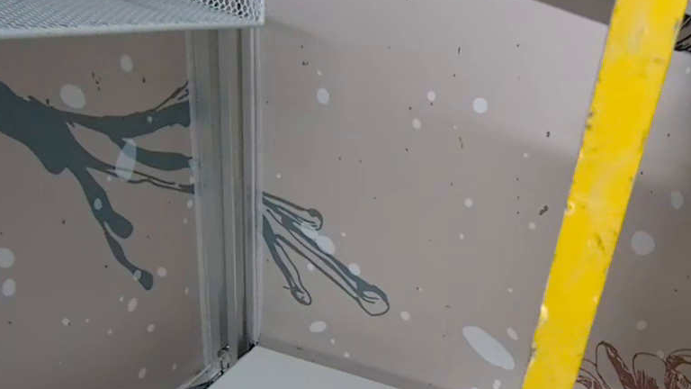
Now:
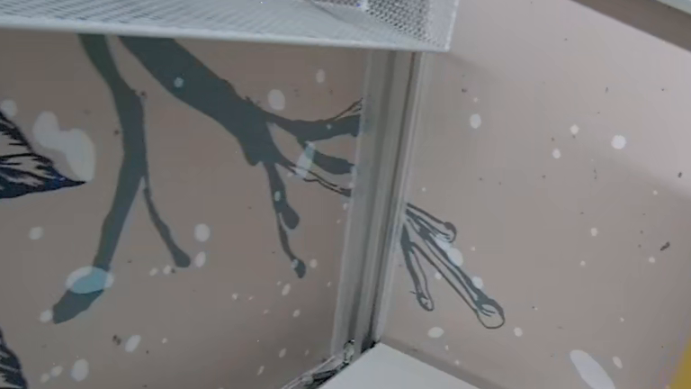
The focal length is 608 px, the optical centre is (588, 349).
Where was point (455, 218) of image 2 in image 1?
[318, 203]
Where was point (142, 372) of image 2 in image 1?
out of view
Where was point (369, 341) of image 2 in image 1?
[245, 345]
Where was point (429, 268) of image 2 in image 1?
[299, 260]
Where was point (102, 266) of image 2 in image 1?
out of view
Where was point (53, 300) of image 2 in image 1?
out of view
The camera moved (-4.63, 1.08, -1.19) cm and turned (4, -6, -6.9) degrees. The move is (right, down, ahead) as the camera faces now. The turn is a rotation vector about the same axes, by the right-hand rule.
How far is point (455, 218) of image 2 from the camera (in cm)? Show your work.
Match in image 1: (318, 203)
Lens distortion: small, but non-square pixels can throw off triangulation
Estimated depth ~ 65.4 cm
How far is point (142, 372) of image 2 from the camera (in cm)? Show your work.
Match in image 1: out of view, so can't triangulate
Estimated depth ~ 45.6 cm
